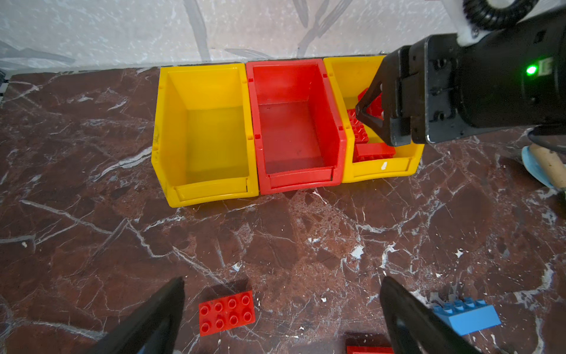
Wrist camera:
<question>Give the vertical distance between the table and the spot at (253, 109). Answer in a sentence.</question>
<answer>It's 80 mm up.</answer>
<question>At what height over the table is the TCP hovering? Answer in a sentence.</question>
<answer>The tips are 192 mm up.</answer>
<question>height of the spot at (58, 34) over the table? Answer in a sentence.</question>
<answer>Its height is 41 mm.</answer>
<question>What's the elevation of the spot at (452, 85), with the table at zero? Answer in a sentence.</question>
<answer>Its height is 201 mm.</answer>
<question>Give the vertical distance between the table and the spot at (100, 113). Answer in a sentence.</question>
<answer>Its height is 0 mm.</answer>
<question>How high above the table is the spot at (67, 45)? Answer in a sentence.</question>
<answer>It's 23 mm up.</answer>
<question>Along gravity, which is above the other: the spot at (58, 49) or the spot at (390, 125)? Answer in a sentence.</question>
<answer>The spot at (390, 125) is higher.</answer>
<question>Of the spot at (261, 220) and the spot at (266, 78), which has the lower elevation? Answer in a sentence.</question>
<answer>The spot at (261, 220) is lower.</answer>
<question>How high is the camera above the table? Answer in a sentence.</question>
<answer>It's 298 mm up.</answer>
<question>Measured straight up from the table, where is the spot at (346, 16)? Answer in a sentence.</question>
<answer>It's 56 mm up.</answer>
